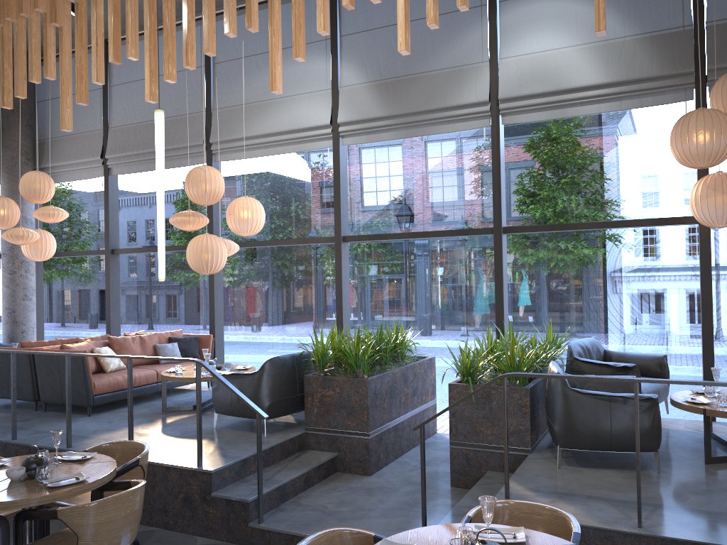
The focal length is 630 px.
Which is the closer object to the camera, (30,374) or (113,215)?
(30,374)

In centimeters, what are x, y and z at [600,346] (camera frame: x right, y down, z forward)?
(246, 77, 655)

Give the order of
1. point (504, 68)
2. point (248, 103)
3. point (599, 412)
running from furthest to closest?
point (248, 103)
point (504, 68)
point (599, 412)

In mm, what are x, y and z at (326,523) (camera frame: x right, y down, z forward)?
(-274, 1878, 4710)

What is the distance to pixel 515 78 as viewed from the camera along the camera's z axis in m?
7.06

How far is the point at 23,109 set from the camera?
33.9 feet

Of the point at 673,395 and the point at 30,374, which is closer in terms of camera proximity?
the point at 673,395

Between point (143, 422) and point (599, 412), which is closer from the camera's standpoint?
point (599, 412)

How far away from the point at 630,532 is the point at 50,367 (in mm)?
6252

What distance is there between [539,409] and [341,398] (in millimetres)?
1808

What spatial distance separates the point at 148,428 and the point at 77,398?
122 centimetres

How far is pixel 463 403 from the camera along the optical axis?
543 cm

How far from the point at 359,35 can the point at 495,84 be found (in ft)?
6.40

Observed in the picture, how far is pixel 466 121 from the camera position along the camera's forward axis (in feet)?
24.1

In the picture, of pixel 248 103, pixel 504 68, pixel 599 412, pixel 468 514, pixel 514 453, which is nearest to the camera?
pixel 468 514

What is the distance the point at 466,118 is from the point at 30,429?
5789mm

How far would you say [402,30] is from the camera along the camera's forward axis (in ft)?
15.3

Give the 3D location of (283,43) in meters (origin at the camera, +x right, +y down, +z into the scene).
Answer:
(-1.08, -3.08, 8.48)

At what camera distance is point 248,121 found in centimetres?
868

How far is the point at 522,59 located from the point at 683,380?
4.62 metres

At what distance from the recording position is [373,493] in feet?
17.6

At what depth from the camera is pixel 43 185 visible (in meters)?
9.01

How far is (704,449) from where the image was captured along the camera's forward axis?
479cm
